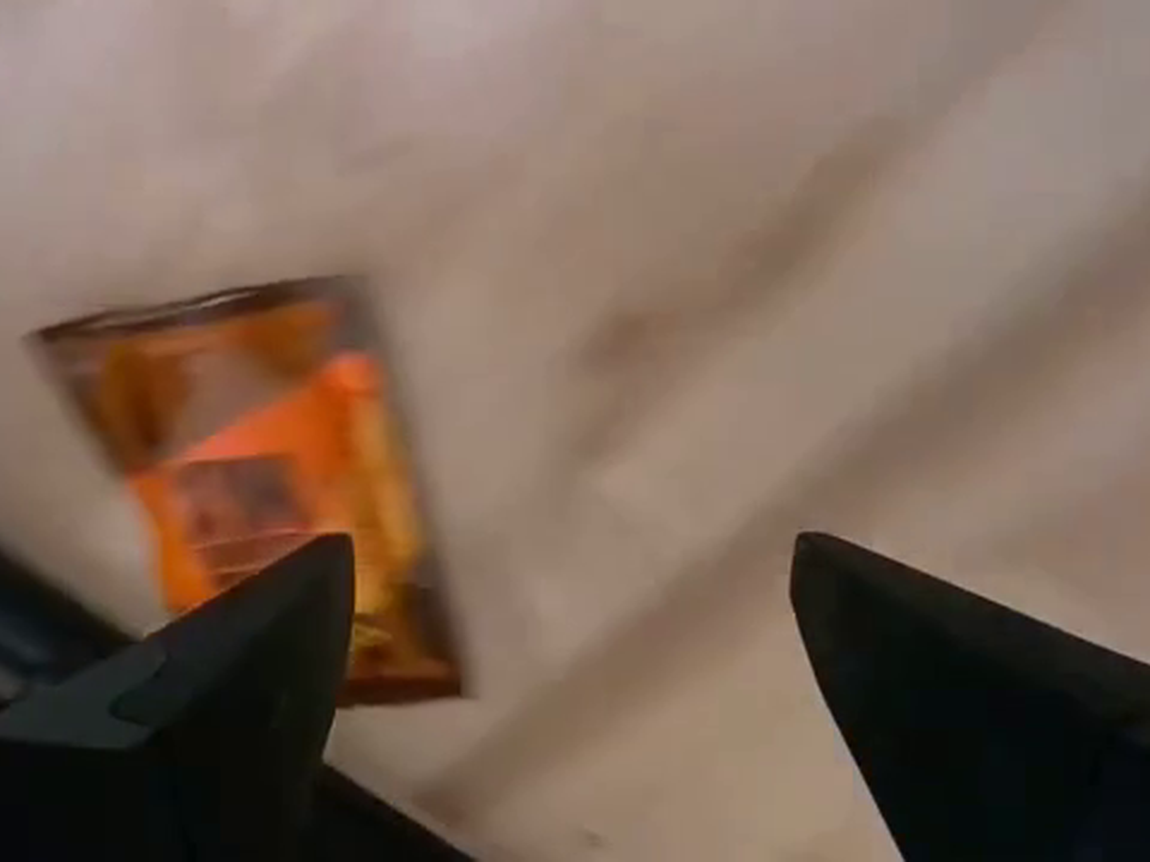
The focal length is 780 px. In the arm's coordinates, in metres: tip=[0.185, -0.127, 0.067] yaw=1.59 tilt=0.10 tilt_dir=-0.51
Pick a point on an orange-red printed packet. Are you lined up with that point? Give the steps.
Orange-red printed packet: at (226, 384)
Where the gripper would land: (556, 380)
Gap right in the picture: about -0.075 m
Gap up in the picture: about 0.000 m
Picture right, in the arm's axes = (cos(yaw), sin(yaw)) = (cos(1.59), sin(1.59)) = (-0.019, 1.000)
Picture up, in the arm's axes = (-sin(yaw), cos(yaw)) = (-1.000, -0.019)
Move = gap right * picture right + gap up * picture up = -0.075 * (-0.019, 1.000) + 0.000 * (-1.000, -0.019) = (0.001, -0.075) m
New position = tip + move = (0.185, -0.127) + (0.001, -0.075) = (0.186, -0.202) m
Distance to move = sqrt(0.001^2 + (-0.075)^2) = 0.075 m
Lined up (within 0.02 m)? 0.075 >= 0.02, so no
